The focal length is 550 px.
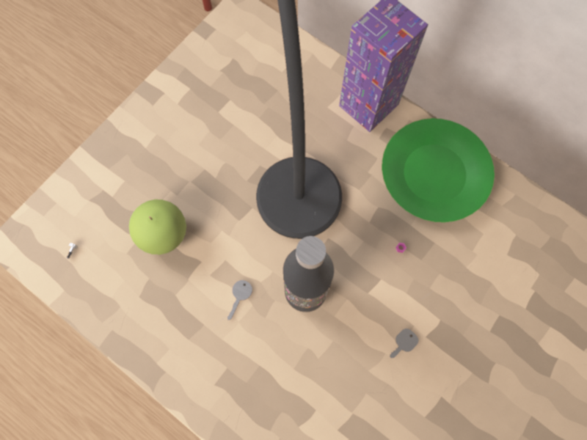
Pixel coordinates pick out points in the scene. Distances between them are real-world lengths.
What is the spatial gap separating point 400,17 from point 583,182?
0.60 m

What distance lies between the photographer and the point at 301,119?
0.60 meters

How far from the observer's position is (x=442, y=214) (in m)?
0.79

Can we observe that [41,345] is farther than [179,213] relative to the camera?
Yes

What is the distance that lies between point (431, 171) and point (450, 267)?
0.15 meters

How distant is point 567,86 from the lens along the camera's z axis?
0.89 meters

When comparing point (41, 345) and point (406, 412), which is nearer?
point (406, 412)

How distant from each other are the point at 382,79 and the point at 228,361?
42.5 centimetres

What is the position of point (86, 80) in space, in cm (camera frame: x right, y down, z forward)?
(-65.3, -44.1, 172.8)

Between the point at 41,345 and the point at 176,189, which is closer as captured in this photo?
the point at 176,189

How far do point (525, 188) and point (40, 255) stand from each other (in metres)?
0.72

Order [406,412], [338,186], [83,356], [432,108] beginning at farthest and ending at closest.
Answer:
[83,356], [432,108], [338,186], [406,412]

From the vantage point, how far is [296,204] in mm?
790

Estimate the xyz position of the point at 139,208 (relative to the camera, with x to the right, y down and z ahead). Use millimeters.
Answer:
(-208, -15, 741)

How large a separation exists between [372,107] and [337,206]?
149mm

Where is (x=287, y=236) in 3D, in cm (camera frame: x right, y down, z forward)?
(-0.8, 2.4, 78.4)

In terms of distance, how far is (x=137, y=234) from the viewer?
731 mm

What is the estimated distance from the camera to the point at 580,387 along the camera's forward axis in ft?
2.40

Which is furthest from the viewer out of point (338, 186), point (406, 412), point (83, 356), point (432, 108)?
point (83, 356)

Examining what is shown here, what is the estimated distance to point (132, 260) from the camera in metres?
0.78

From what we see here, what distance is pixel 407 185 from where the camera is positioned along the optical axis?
814 mm

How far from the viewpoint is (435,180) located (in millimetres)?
816

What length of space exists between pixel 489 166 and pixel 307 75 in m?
0.32
